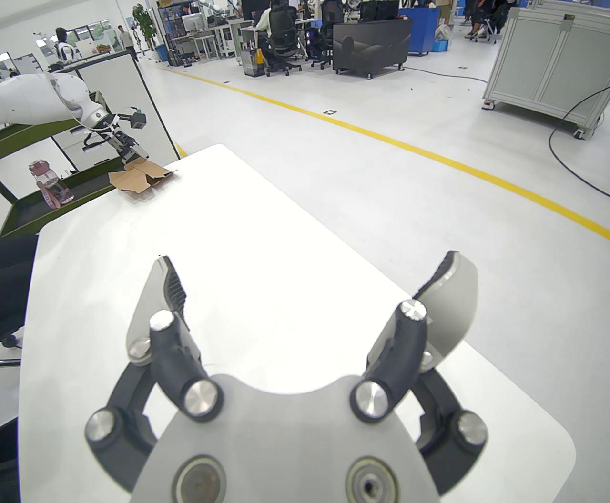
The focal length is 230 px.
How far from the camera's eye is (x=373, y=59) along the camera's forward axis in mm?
2699

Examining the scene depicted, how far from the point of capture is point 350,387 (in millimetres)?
60

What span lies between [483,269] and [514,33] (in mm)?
2000

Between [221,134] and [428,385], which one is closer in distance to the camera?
[428,385]

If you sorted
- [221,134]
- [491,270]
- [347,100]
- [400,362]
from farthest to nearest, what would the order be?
[347,100] → [221,134] → [491,270] → [400,362]

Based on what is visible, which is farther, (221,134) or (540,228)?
(221,134)

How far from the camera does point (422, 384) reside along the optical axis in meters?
0.075

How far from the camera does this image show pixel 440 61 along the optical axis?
3417mm

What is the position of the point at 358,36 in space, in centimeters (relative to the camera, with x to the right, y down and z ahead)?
(67.9, -242.4, 260.3)

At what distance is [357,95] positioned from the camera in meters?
2.690

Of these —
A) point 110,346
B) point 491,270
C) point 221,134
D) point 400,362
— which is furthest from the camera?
point 221,134

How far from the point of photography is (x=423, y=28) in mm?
3268

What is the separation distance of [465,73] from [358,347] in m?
4.188

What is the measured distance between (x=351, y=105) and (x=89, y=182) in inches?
96.72

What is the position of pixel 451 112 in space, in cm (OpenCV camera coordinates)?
(150.7, -126.8, 219.2)

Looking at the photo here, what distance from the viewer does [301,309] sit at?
14.02 inches

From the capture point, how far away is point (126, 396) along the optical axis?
0.218ft

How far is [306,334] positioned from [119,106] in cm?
169.8

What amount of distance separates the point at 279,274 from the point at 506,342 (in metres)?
0.998

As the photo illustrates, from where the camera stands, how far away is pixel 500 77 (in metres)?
1.845

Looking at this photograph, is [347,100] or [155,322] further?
[347,100]

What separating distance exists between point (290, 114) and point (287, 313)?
261.4 cm

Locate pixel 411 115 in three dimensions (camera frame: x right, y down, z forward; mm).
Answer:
(1099, -1245, 2227)
